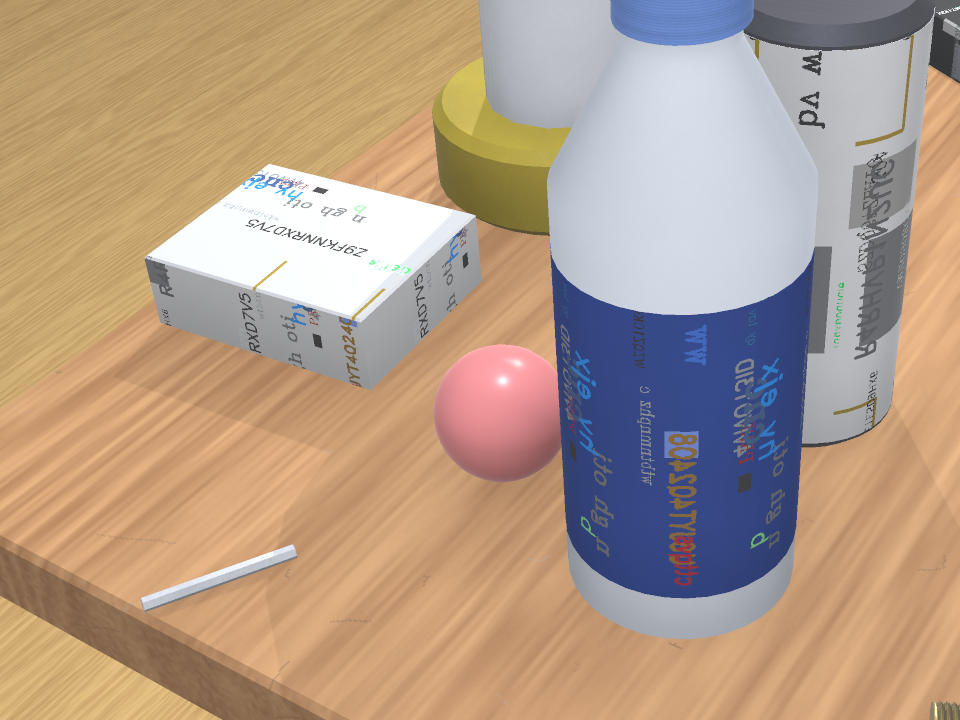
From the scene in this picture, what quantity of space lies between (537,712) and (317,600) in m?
0.07

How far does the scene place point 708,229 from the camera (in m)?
0.32

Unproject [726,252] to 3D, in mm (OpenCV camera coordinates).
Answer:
(52, -23, 320)

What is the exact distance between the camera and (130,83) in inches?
96.20

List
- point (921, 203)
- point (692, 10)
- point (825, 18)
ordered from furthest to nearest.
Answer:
point (921, 203) > point (825, 18) > point (692, 10)

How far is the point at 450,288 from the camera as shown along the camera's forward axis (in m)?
0.51

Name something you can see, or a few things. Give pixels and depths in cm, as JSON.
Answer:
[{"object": "bottle", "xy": [682, 324], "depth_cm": 33.0}, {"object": "ball", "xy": [499, 413], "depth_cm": 41.8}]

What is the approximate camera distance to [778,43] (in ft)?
1.22

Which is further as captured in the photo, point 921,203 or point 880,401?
point 921,203

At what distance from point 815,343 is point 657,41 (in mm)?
138

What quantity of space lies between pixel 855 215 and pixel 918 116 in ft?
0.10

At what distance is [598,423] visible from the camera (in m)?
0.36

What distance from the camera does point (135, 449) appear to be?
46.9 cm

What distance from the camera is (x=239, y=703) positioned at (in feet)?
1.32

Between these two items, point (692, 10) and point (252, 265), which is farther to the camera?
point (252, 265)

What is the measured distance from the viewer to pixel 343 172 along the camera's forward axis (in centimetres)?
60.0

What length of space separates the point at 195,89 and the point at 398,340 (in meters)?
2.01

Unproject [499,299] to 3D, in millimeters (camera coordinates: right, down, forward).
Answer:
(7, -21, 520)
